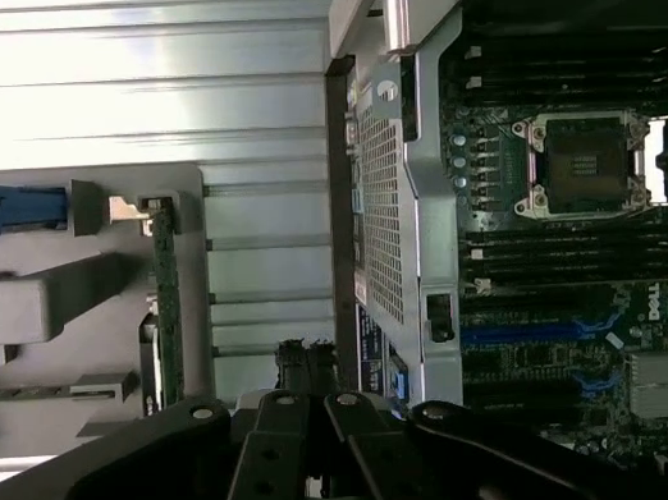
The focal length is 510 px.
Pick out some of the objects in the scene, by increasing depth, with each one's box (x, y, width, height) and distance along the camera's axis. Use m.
- blue plastic part: [394, 372, 14, 30]; 0.230 m
- blue plastic part: [572, 371, 50, 27]; 0.352 m
- square CPU chip: [537, 118, 93, 97]; 0.352 m
- blue plastic part: [461, 324, 133, 21]; 0.354 m

